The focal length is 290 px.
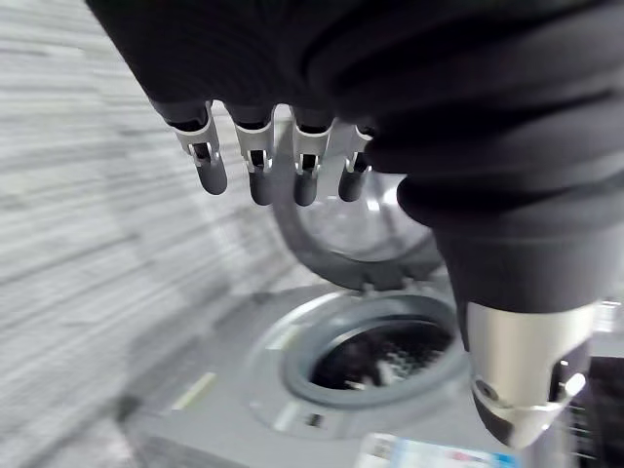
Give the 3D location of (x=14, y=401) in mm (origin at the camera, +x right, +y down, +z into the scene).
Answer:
(-467, 242, 442)

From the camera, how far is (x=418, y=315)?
626 millimetres

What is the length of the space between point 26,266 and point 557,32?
694mm

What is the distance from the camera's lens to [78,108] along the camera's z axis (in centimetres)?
60.1

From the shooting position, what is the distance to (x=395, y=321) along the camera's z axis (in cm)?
64.0

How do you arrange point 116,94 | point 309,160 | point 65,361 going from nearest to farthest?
point 309,160
point 65,361
point 116,94

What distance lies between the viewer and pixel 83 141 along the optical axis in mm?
594

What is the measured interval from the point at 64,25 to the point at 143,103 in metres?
0.197

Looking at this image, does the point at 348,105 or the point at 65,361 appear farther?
the point at 65,361

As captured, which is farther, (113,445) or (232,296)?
(232,296)

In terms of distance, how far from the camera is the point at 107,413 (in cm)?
52.7

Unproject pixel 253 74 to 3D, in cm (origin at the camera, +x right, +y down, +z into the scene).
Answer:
(-1.5, -3.9, 6.9)

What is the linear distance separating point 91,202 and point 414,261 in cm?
67.2

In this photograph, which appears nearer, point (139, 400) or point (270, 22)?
point (270, 22)

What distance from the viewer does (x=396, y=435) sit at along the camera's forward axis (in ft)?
1.077

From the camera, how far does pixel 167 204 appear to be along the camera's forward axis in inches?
27.31

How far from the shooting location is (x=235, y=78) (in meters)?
0.071

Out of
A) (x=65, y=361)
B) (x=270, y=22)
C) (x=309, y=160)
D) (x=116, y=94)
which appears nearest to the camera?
(x=270, y=22)

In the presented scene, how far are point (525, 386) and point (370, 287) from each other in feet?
2.002

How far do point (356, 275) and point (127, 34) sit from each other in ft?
2.308

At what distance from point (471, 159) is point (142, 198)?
0.737 m

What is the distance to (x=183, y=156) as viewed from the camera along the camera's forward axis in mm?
750

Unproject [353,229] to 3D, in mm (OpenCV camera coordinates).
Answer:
(79, -31, 683)
